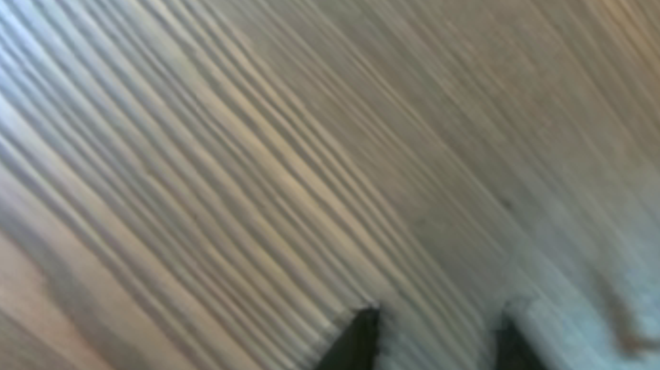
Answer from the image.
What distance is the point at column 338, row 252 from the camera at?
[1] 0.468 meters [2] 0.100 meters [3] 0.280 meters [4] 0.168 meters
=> 3
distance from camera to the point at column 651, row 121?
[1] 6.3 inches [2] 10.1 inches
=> 2
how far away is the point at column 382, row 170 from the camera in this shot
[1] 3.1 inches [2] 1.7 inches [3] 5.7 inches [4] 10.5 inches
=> 4
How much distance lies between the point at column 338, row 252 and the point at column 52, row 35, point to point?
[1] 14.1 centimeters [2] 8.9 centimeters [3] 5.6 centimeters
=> 1
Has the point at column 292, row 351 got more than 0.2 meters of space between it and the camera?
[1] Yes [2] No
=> 1
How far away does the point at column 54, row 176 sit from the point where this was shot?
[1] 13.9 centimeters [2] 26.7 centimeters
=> 2
